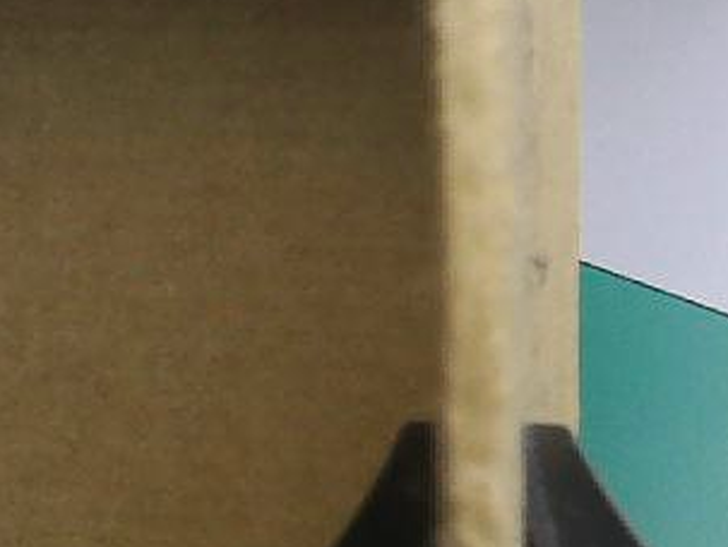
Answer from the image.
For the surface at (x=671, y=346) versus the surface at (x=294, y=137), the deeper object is the surface at (x=671, y=346).
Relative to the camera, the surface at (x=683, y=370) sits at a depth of 0.568 metres.
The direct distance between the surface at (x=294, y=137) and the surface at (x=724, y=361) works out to 0.405 metres.
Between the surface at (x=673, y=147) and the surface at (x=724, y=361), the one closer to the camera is the surface at (x=724, y=361).
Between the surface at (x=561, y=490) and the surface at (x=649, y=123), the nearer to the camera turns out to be the surface at (x=561, y=490).
